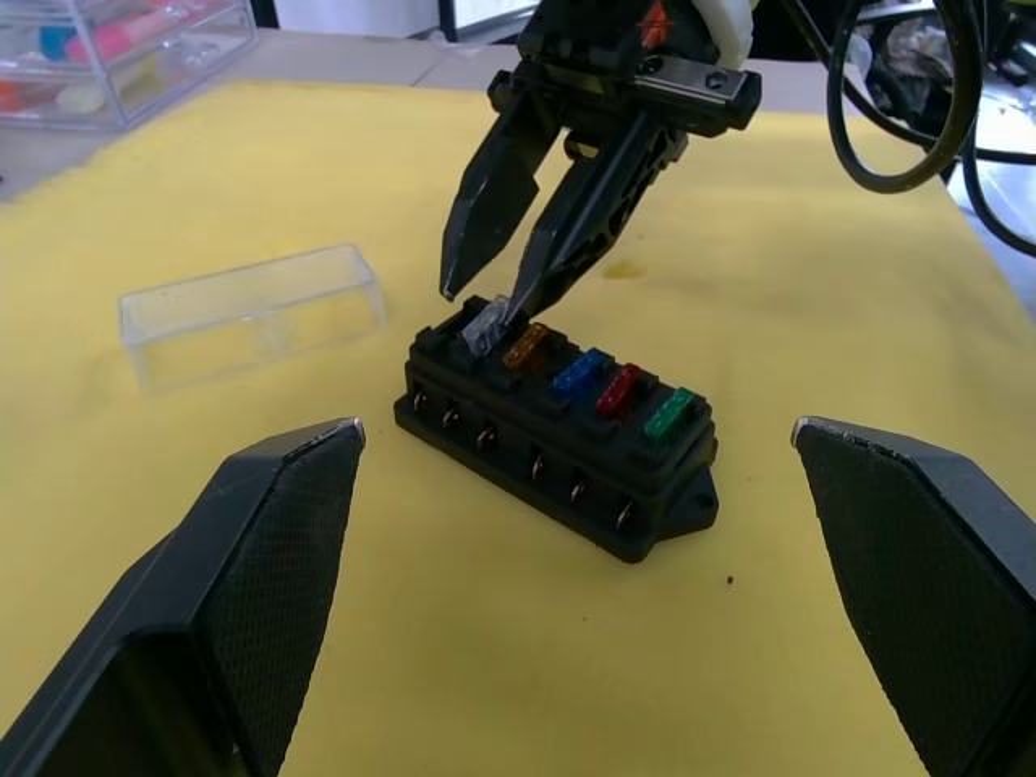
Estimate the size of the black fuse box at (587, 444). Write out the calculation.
Physical size ≈ 9.9 cm
Edges: (407, 364), (717, 503)
Apparent size = √((717 − 407)² + (503 − 364)²) = 340 px
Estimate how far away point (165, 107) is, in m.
0.535
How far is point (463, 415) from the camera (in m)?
0.191
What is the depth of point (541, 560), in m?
0.170
